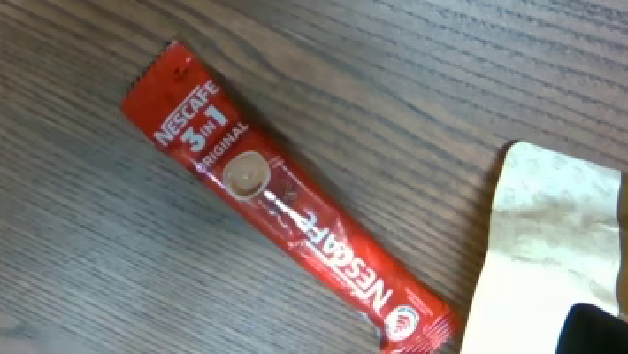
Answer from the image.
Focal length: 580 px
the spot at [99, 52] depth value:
20.2 centimeters.
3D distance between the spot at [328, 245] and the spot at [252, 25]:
8.6 centimeters.
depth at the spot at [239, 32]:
20.3 centimeters.
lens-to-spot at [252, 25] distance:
20.2 centimeters.
